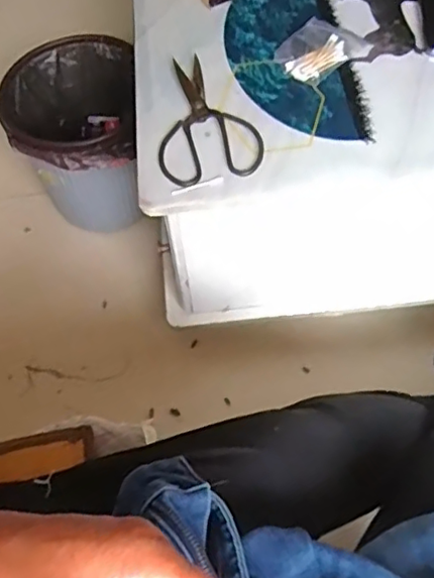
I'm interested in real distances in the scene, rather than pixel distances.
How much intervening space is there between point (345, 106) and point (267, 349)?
0.423 m

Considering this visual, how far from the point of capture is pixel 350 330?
3.375 ft

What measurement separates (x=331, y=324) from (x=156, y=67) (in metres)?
0.502

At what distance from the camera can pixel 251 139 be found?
2.240ft

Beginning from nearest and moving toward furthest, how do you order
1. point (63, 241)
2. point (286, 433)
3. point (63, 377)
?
1. point (286, 433)
2. point (63, 377)
3. point (63, 241)

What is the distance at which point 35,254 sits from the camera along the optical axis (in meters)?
1.100

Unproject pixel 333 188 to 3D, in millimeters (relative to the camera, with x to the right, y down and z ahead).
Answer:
(137, -118, 702)

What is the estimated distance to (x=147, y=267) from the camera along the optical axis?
1029 millimetres

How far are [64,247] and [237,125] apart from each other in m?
0.513

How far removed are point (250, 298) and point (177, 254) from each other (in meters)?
0.174

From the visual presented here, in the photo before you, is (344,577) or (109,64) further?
(109,64)

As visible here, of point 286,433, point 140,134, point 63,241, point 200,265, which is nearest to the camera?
point 286,433

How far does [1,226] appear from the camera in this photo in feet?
3.681

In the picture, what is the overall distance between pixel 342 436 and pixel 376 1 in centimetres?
59.0

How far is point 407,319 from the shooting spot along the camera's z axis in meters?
1.028

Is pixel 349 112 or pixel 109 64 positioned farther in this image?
pixel 109 64

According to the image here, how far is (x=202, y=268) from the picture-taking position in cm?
83.5

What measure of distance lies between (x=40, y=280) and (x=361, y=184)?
0.618 meters

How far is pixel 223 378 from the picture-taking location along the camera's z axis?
0.972 m

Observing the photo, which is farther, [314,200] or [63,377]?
[63,377]

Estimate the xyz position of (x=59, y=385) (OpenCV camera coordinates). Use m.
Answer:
(-0.250, 0.152, 0.975)

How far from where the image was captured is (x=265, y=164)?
662 millimetres

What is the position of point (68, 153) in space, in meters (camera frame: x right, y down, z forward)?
(-0.216, -0.196, 0.863)
